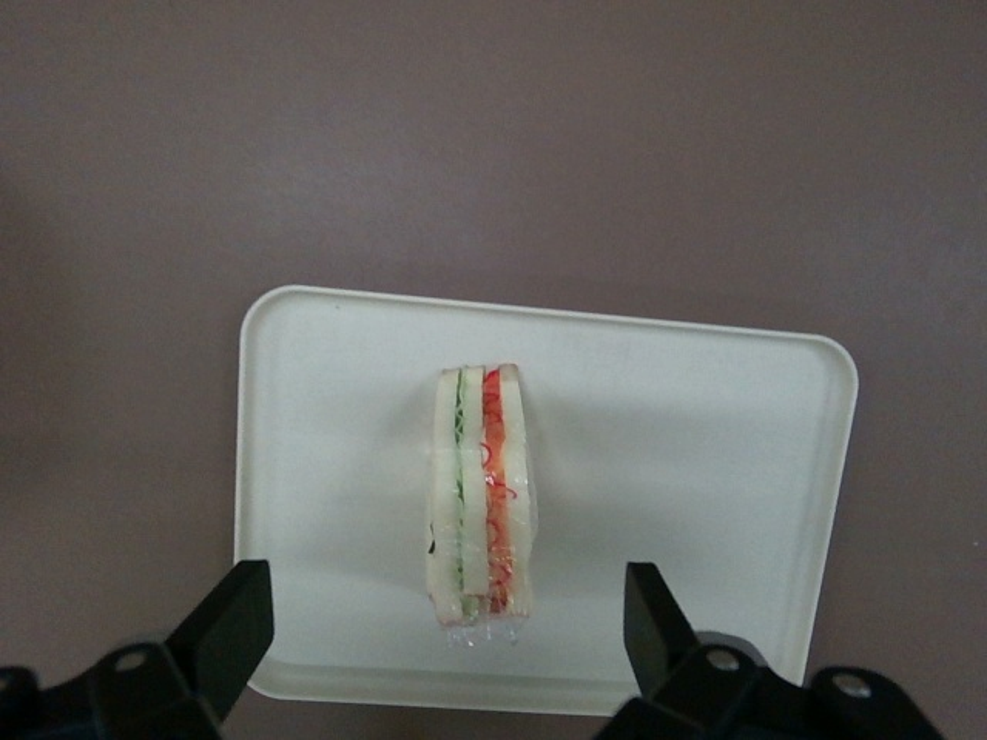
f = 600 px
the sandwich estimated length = 14.4 centimetres
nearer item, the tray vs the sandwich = the sandwich
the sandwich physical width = 5.5 centimetres
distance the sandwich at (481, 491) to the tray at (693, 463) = 14.9 centimetres
